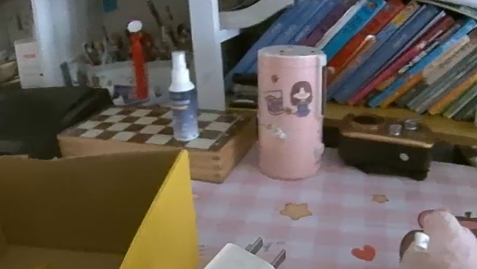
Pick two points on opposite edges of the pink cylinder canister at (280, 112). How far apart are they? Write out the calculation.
Real span ≈ 8.1 cm
Endpoints: (257, 112), (322, 112)
Apparent span = 322 - 257 = 65 px
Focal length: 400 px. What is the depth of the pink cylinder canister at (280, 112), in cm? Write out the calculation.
Distance = focal length × real span / apparent span = 400 × 8.1 / 65 = 49.8 cm
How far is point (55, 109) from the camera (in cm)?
65.5
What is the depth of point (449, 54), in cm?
53.5
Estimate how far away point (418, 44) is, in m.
0.55
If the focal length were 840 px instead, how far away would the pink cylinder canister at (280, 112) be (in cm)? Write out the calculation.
Distance = focal length × real span / apparent span = 840 × 8.1 / 65 = 104.7 cm
